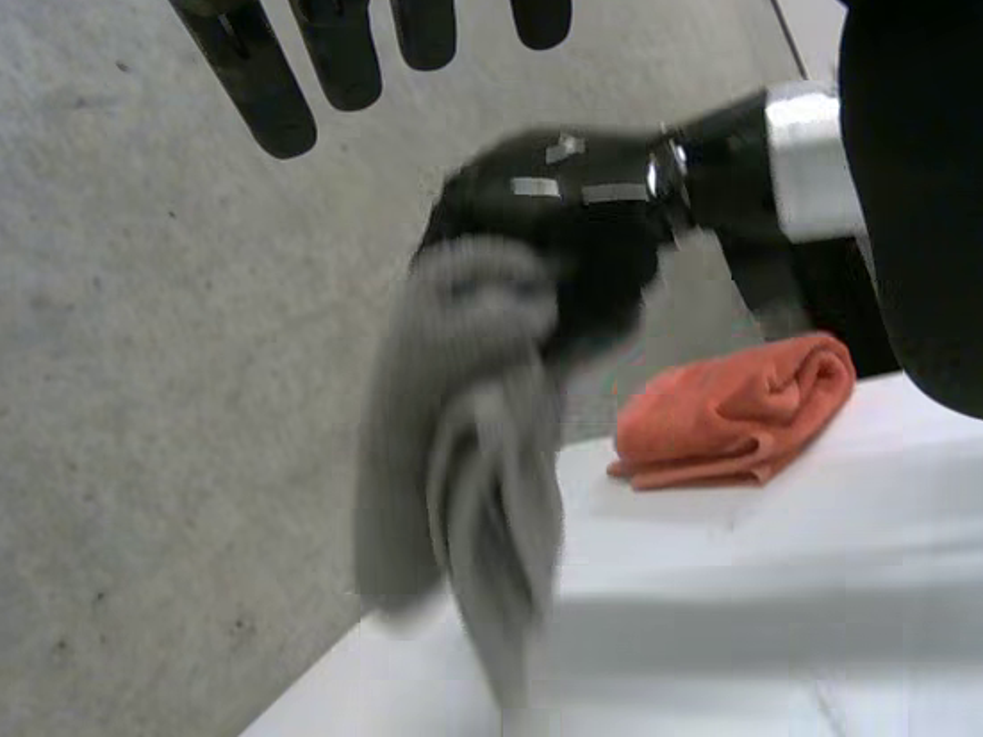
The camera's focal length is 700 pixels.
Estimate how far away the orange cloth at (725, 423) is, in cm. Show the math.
Physical size ≈ 23.0 cm
Opposite edges: (618, 452), (853, 390)
Size in the image = √((853 - 618)² + (452 - 390)²) = 243 px
Depth = focal length · physical size / size in the image = 700 · 23.0 / 243 = 66.3 cm
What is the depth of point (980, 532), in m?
0.420
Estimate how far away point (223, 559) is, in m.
0.630
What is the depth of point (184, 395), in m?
0.641
